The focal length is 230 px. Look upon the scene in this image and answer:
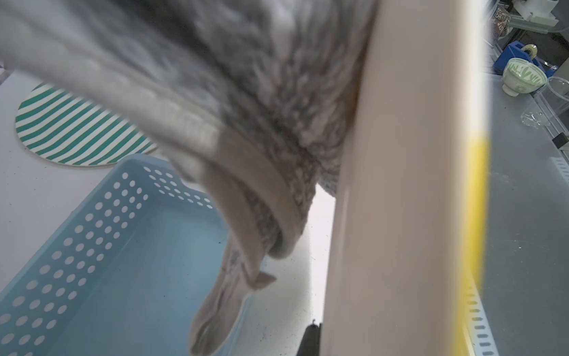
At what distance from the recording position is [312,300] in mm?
311

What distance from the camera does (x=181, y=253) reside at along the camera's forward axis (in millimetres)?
342

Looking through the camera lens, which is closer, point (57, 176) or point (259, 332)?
point (259, 332)

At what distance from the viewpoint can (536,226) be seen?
369 millimetres

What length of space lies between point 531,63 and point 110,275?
0.941m

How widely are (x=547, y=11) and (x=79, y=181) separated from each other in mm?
1283

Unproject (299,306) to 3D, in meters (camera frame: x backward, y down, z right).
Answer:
(-0.306, 0.169, 0.023)

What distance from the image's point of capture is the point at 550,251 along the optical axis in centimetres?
34.5

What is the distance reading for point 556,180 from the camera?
1.390 ft

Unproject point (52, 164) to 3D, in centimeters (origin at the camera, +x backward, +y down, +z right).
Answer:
(-41.8, -1.7, -36.6)

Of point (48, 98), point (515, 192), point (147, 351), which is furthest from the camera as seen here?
point (48, 98)

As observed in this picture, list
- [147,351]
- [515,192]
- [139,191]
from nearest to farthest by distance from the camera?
[147,351], [139,191], [515,192]

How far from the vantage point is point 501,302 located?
11.97 inches

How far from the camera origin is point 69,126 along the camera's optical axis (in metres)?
0.456

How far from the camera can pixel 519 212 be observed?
1.254ft

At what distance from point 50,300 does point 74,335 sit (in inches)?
2.11

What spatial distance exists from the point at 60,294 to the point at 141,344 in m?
0.101

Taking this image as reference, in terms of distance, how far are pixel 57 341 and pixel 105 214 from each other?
0.469 ft

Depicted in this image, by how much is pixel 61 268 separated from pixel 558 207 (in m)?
0.802

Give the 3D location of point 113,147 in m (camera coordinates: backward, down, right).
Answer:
(-0.438, -0.045, -0.289)

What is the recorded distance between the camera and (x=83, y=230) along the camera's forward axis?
289mm

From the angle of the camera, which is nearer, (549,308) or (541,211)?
(549,308)

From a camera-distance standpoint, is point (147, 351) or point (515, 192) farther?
point (515, 192)
